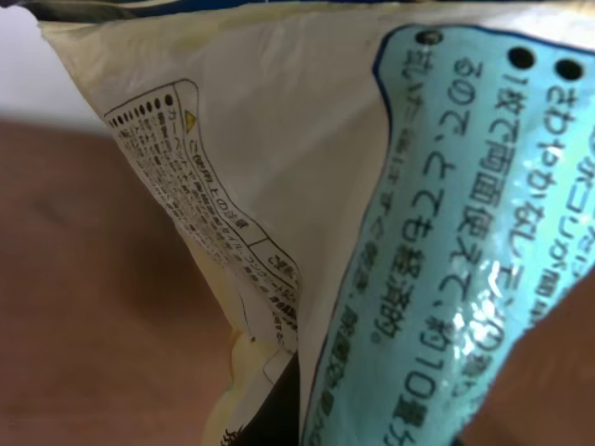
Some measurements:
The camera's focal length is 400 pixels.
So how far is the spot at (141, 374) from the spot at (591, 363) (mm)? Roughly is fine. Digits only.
698
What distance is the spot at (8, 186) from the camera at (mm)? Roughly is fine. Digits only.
402
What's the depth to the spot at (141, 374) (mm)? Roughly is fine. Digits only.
369
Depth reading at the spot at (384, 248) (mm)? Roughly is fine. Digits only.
62
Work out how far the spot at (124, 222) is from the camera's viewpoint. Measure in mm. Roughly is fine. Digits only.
429
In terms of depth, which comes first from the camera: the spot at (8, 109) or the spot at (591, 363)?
spot at (8, 109)
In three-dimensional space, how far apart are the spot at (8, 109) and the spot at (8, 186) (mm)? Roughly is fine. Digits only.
88
